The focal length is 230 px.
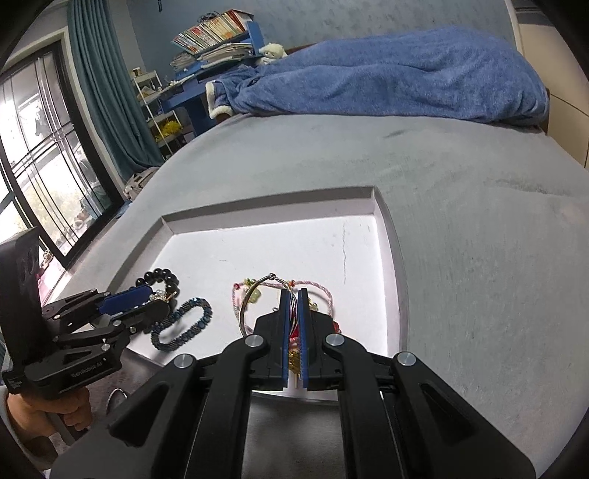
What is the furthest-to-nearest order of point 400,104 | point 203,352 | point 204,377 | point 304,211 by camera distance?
point 400,104, point 304,211, point 203,352, point 204,377

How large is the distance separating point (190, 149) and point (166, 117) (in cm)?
165.6

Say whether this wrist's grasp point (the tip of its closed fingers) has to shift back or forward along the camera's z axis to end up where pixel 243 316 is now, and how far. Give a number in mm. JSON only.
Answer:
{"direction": "forward", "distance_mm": 51}

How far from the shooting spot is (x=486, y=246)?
0.165 m

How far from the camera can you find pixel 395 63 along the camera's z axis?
575 mm

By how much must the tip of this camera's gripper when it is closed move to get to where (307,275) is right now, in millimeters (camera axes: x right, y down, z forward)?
(13, -7, 69)

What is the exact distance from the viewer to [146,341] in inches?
7.02

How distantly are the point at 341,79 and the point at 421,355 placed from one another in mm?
845

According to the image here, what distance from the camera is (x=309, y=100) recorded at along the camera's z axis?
0.721 m

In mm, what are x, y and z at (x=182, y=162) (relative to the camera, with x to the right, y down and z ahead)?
(-306, -221, 555)

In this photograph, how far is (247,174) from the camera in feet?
1.339

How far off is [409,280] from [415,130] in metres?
0.435

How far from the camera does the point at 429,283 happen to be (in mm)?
161

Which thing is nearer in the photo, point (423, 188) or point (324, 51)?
point (423, 188)

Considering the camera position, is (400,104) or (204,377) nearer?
(204,377)

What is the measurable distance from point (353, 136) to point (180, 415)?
520 millimetres

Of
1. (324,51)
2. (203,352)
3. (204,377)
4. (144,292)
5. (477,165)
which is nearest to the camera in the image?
(204,377)

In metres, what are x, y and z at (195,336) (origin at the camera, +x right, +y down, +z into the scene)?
(-0.085, 0.084, 0.175)

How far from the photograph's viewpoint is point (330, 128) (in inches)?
21.14

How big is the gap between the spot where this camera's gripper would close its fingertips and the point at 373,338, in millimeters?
65

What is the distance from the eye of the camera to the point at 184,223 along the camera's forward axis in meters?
0.294

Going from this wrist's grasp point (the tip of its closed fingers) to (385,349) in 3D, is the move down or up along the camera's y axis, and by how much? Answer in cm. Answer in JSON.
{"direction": "down", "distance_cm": 3.7}

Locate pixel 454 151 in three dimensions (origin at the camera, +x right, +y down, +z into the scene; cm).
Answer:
(30.5, -17.0, 32.0)

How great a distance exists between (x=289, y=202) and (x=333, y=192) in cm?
5.0

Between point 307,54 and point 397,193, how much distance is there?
3.309 ft

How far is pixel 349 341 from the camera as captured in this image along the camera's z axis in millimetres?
77
